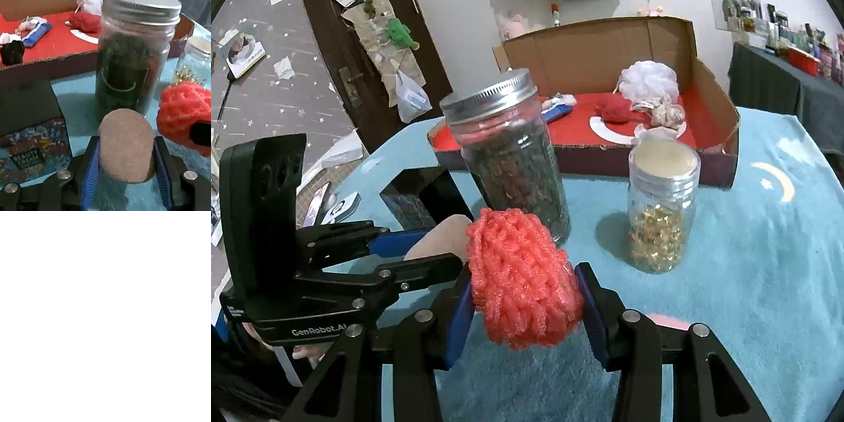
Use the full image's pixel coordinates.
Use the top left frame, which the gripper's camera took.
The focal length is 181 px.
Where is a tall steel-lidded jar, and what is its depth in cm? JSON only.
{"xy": [135, 50], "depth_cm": 12.0}
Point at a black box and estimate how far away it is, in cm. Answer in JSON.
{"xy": [17, 127], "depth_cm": 9.0}
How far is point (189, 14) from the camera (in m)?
0.869
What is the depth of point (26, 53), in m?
0.251
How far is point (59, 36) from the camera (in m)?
0.300
